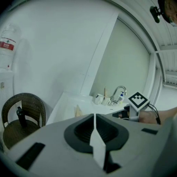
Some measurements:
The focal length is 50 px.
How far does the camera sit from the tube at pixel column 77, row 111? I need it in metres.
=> 0.28 m.
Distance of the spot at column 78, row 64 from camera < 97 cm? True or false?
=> True.
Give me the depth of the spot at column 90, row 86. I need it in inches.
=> 20 in.
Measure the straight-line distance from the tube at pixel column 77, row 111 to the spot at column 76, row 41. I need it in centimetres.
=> 59 cm.
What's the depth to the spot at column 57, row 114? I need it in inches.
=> 8 in.
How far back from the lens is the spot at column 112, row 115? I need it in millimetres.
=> 165 mm.
